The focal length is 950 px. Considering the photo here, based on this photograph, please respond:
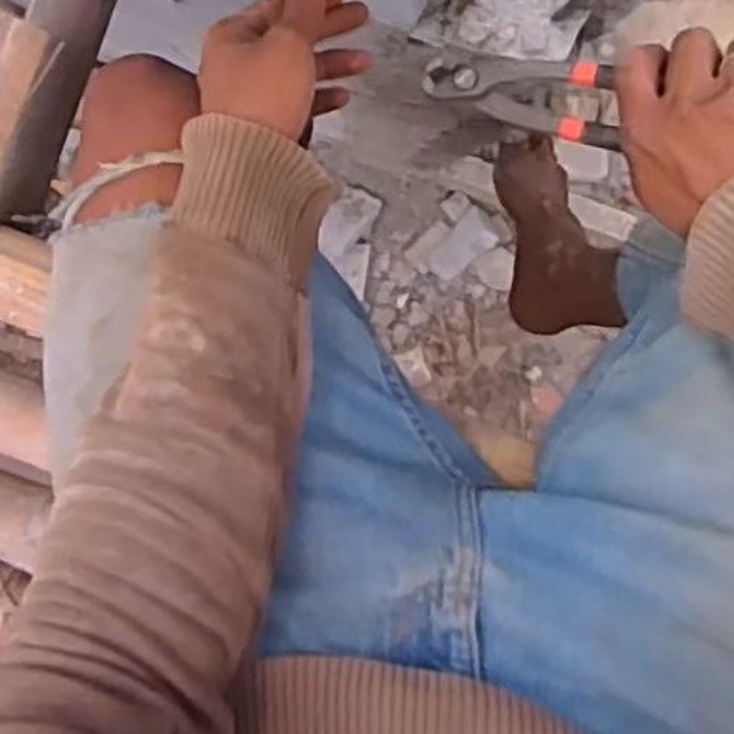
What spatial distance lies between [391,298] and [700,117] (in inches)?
90.02

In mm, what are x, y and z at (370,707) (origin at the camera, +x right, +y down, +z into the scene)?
(-1, 151, 463)

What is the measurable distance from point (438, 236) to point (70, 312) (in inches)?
86.49

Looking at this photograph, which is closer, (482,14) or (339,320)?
(339,320)

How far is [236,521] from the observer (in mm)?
438

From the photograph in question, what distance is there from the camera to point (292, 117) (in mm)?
460

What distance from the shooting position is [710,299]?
0.514 metres

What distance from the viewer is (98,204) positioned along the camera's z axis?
51.2cm

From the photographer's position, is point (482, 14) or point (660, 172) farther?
point (482, 14)

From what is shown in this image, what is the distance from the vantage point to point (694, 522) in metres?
0.492

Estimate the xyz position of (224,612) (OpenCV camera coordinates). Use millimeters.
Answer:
(-64, 106, 432)

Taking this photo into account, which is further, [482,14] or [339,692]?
[482,14]

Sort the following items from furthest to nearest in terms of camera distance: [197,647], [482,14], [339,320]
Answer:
1. [482,14]
2. [339,320]
3. [197,647]

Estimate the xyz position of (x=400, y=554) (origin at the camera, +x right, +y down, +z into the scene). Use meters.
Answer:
(0.014, 0.090, 0.493)

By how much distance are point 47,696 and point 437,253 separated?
7.705ft

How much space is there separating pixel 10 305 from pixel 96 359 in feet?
0.400

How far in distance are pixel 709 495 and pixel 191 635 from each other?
0.842 ft

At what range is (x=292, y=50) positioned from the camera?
1.476 ft

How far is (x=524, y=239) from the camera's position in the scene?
1002 mm

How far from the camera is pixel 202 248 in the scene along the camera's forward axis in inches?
17.46

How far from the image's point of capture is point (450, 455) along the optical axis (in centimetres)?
55.0

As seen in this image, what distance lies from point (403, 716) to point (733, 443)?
207mm

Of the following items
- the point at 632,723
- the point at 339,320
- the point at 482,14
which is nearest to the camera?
the point at 632,723
